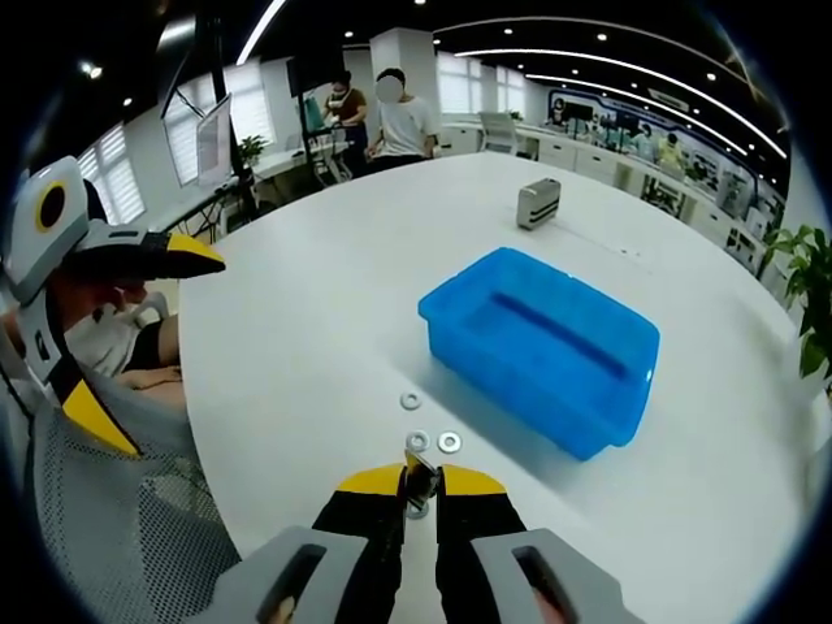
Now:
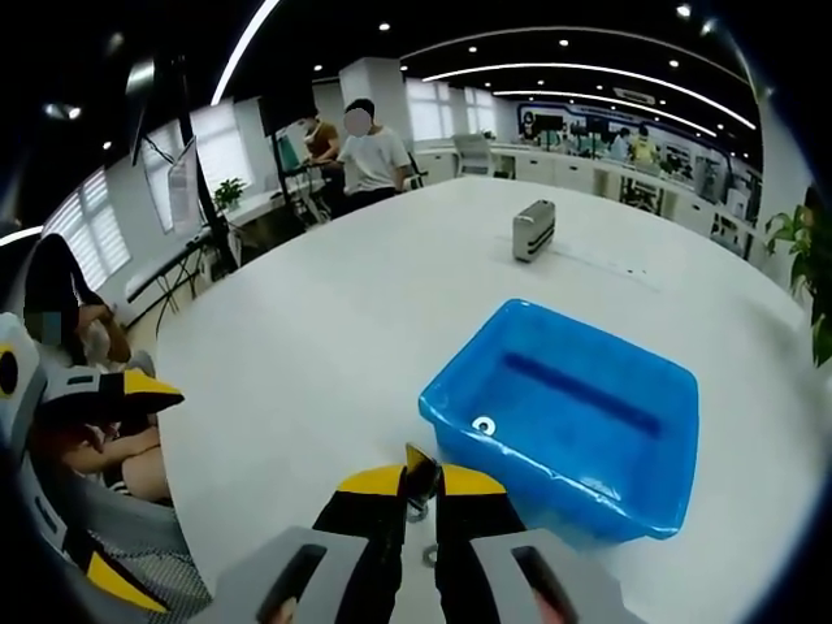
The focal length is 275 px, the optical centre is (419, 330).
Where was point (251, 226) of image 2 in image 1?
[268, 184]
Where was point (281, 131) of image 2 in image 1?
[309, 93]
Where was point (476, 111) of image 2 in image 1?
[506, 90]
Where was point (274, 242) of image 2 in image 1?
[294, 197]
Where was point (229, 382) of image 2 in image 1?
[253, 304]
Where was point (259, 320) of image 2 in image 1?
[284, 256]
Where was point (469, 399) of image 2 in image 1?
[461, 318]
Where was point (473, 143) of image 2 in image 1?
[499, 122]
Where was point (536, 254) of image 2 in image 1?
[537, 223]
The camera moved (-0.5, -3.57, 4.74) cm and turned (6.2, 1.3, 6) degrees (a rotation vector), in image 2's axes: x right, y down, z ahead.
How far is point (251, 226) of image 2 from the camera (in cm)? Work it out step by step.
Same point in image 1: (268, 184)
Lens distortion: too large to triangulate
Estimated depth ≈ 214.3 cm
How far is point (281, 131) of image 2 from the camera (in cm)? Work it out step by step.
Same point in image 1: (309, 93)
Lens distortion: too large to triangulate
Estimated depth ≈ 126.6 cm
